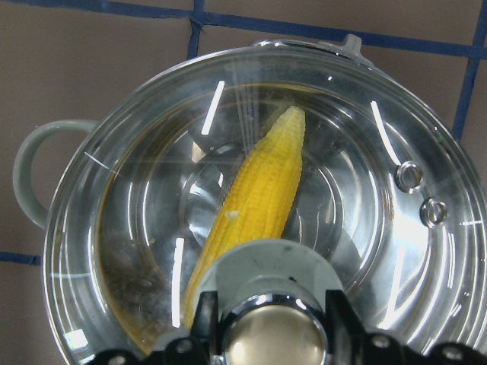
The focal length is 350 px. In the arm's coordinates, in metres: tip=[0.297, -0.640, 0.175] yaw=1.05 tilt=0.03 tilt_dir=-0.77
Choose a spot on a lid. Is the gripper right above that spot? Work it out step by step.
Lid: at (389, 205)
Spot straight below the gripper: (271, 309)
Gap right in the image ≈ 0.090 m
Gap up in the image ≈ 0.026 m
Image right, in the arm's axes = (cos(yaw), sin(yaw)) = (cos(1.05), sin(1.05)) = (0.498, 0.867)
Image up, in the arm's axes = (-sin(yaw), cos(yaw)) = (-0.867, 0.498)
Move = gap right * image right + gap up * image up = 0.090 * (0.498, 0.867) + 0.026 * (-0.867, 0.498) = (0.022, 0.091) m
New position = tip + move = (0.297, -0.640) + (0.022, 0.091) = (0.319, -0.549) m
Distance to move = sqrt(0.022^2 + 0.091^2) = 0.094 m
Lined up (within 0.02 m)? 0.094 >= 0.02, so no
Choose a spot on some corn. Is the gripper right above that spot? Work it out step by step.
Corn: at (254, 212)
Spot straight below the gripper: (271, 309)
Gap right in the image ≈ -0.006 m
Gap up in the image ≈ 0.027 m
Image right, in the arm's axes = (cos(yaw), sin(yaw)) = (cos(1.05), sin(1.05)) = (0.498, 0.867)
Image up, in the arm's axes = (-sin(yaw), cos(yaw)) = (-0.867, 0.498)
Move = gap right * image right + gap up * image up = -0.006 * (0.498, 0.867) + 0.027 * (-0.867, 0.498) = (-0.026, 0.008) m
New position = tip + move = (0.297, -0.640) + (-0.026, 0.008) = (0.271, -0.632) m
Distance to move = sqrt((-0.026)^2 + 0.008^2) = 0.027 m
Lined up (within 0.02 m)? 0.027 >= 0.02, so no
